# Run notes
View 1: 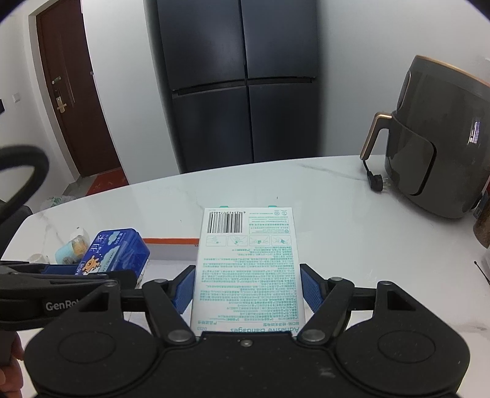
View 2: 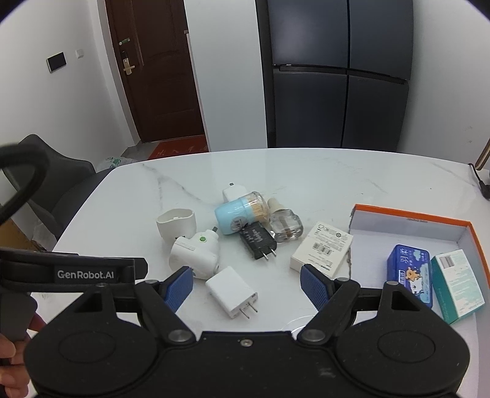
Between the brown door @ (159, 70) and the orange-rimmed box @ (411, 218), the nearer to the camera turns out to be the orange-rimmed box.
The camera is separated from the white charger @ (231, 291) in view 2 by 9.8 inches.
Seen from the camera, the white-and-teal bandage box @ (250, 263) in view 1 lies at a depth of 5.3 inches.
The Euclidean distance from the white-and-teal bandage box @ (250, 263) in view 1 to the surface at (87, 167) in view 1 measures 104.5 inches.
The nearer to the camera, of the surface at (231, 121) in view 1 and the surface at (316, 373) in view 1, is the surface at (316, 373) in view 1.
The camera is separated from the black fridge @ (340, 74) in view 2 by 37.7 inches.
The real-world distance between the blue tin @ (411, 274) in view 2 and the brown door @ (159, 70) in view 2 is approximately 90.4 inches.
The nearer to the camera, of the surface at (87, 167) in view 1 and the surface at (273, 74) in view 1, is the surface at (273, 74) in view 1.
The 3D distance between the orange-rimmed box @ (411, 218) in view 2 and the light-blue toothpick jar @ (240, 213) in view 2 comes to 10.0 inches.
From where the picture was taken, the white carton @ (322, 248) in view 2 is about 10.9 inches away.
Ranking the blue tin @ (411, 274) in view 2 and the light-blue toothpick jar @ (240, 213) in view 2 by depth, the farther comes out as the light-blue toothpick jar.
